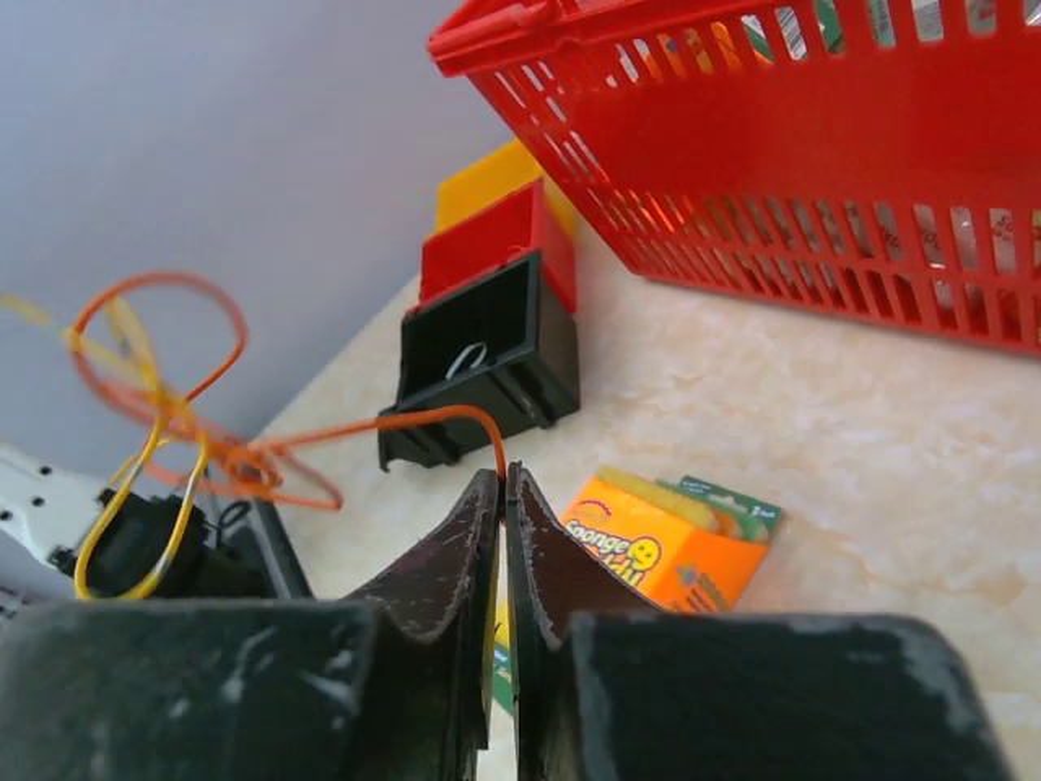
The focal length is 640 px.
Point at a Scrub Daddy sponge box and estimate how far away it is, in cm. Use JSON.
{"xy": [688, 568], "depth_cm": 28.6}
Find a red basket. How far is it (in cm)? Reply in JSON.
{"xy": [854, 179], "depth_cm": 28.2}
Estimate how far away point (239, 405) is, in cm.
79.7
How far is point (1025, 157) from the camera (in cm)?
22.3
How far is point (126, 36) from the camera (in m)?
0.617
